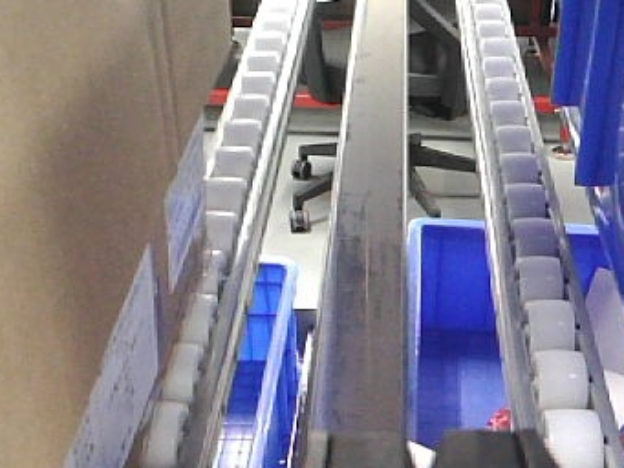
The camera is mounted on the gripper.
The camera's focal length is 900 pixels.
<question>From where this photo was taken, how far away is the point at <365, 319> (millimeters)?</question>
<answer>406mm</answer>
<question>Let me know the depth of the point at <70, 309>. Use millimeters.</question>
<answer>244mm</answer>
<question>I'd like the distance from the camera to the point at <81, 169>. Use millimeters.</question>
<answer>252mm</answer>
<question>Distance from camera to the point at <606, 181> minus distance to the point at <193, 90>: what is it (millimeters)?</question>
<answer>97mm</answer>
